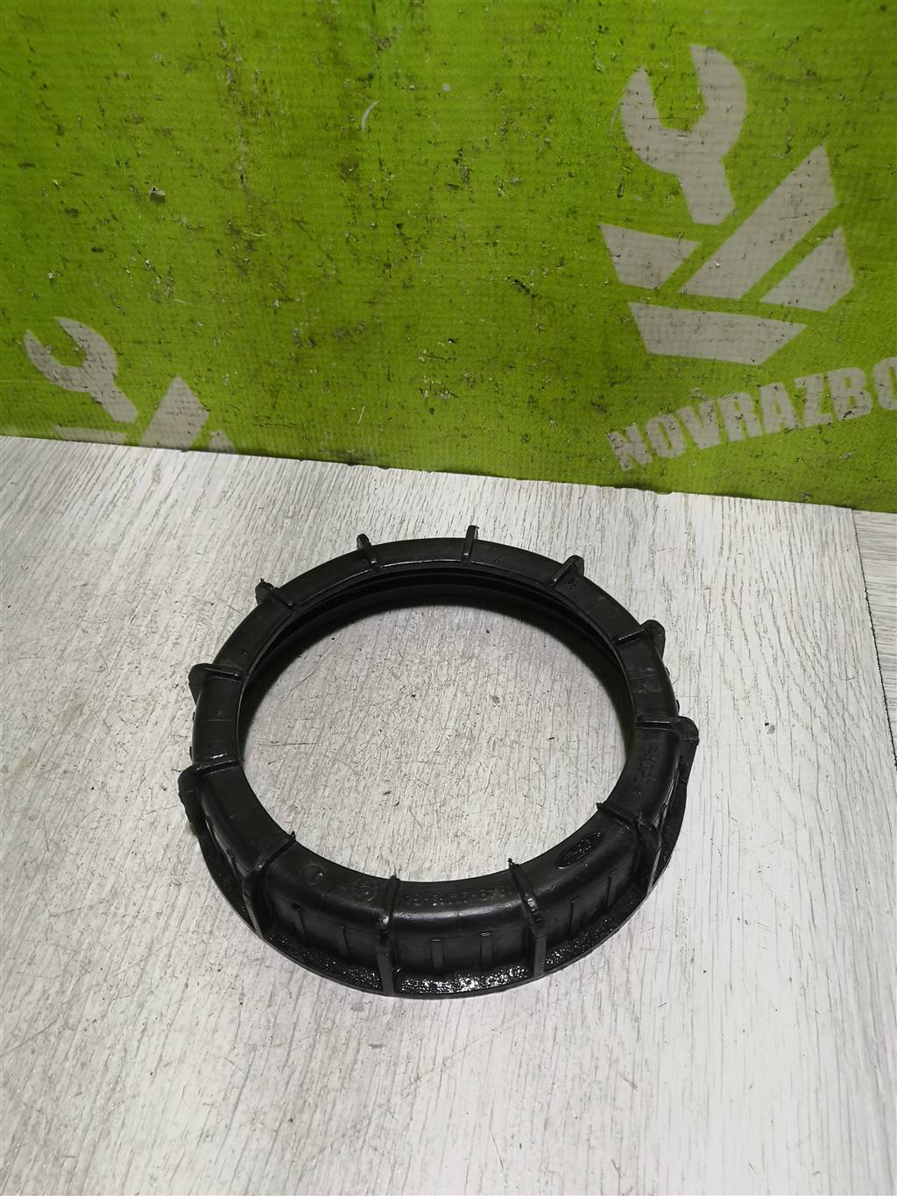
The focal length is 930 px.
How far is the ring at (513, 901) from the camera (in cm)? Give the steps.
Opposite edges: (178, 775), (689, 775)
Actual size ~ 15.7 cm
Apparent size = 689 - 178 = 511 px
Depth = focal length * actual size / apparent size = 930 * 15.7 / 511 = 28.6 cm
